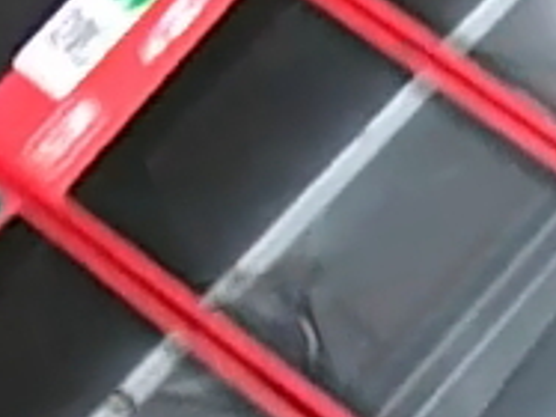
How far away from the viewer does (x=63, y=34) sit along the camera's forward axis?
12.15 inches

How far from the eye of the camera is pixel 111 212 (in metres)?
0.30

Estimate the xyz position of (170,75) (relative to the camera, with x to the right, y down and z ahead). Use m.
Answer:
(-0.019, -0.024, 0.306)

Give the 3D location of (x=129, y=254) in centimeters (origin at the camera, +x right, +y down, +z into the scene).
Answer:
(-2.5, 0.8, 29.2)

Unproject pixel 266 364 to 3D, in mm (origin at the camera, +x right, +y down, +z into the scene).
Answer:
(-2, 26, 287)

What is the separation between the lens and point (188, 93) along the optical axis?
0.31 meters

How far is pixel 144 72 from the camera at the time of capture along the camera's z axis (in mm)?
305

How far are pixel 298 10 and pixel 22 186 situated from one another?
0.06 metres

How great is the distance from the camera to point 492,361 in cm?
28.4

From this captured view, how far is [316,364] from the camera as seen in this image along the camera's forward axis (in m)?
0.28

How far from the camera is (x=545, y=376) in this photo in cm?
28.4

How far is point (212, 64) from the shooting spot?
30.8 cm

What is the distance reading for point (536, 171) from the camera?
294mm

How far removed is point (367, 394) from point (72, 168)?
0.07m
